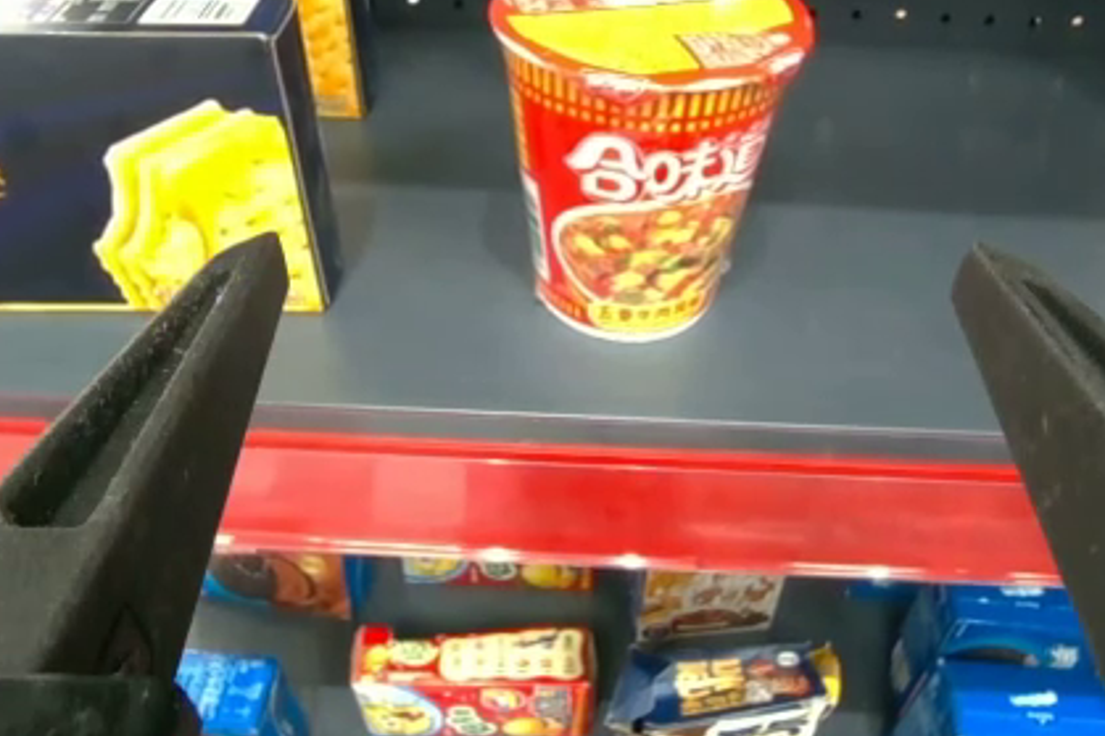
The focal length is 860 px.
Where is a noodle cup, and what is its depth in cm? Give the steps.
Position in the image: (652, 43)
Opposite edges: (520, 165), (769, 122)
Apparent size = sqrt((769 - 520)**2 + (165 - 122)**2) = 253 px
Real size ~ 7.2 cm
Depth = focal length * real size / apparent size = 860 * 7.2 / 253 = 24.5 cm
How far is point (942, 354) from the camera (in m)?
0.28
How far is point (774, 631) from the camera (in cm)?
63.2
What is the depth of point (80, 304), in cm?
28.7
